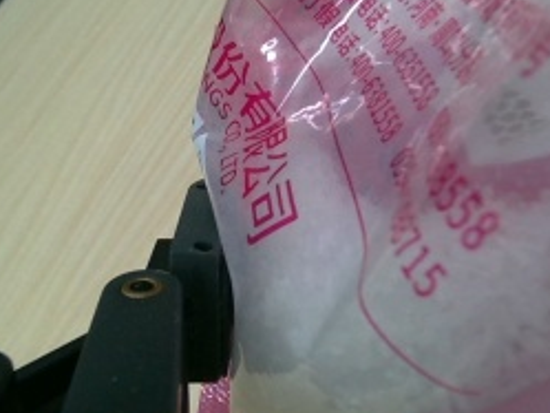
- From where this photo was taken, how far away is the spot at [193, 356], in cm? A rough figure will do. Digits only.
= 8
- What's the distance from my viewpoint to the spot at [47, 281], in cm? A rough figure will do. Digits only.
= 21
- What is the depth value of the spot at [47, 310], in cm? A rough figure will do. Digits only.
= 21
